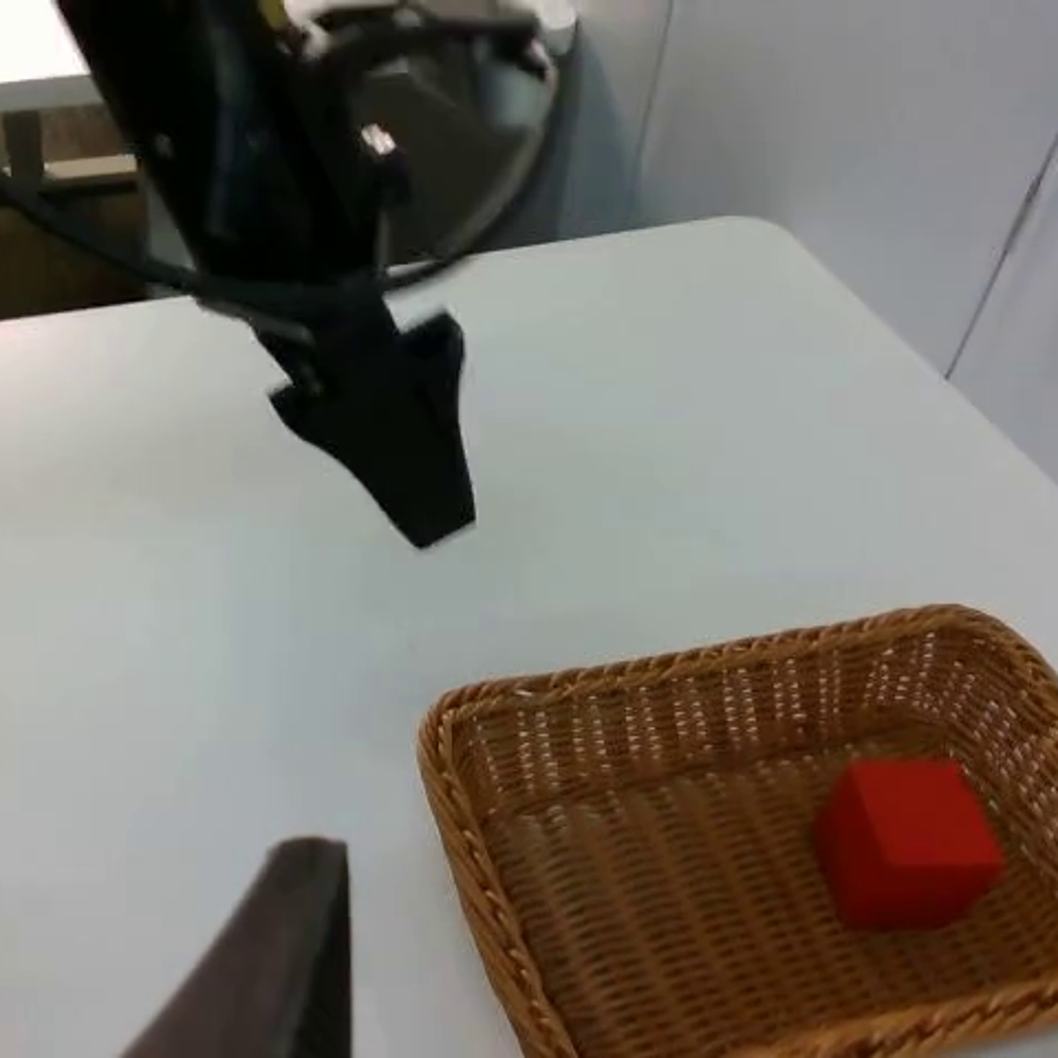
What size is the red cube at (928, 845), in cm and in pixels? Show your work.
Physical span ≈ 7.1 cm
Edges: (818, 845), (997, 845)
Span in the image = 997 - 818 = 179 px
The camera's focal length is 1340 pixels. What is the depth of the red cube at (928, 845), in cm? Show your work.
Distance from the camera = focal length * physical span / span in the image = 1340 * 7.1 / 179 = 53.2 cm
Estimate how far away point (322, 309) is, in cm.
35.2
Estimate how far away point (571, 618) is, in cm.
69.4
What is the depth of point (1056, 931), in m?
0.580
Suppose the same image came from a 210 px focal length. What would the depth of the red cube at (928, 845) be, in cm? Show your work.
Distance from the camera = focal length * physical span / span in the image = 210 * 7.1 / 179 = 8.3 cm
